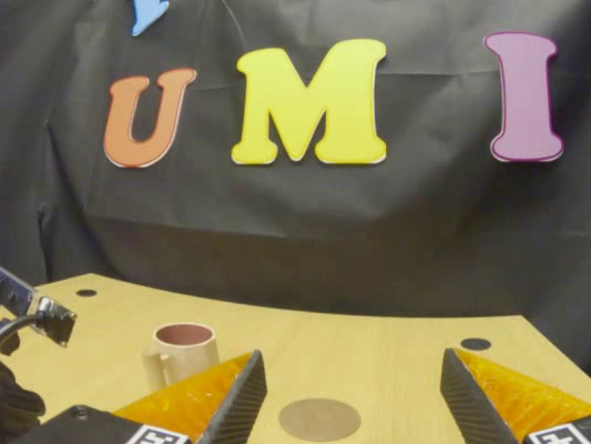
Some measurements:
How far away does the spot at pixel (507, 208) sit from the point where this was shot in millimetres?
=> 594
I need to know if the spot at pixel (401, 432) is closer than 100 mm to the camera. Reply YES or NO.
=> NO
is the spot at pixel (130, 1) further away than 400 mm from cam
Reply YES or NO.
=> YES
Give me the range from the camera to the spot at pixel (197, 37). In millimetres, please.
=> 878
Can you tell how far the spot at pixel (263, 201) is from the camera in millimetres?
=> 784
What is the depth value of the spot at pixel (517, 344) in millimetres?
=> 491
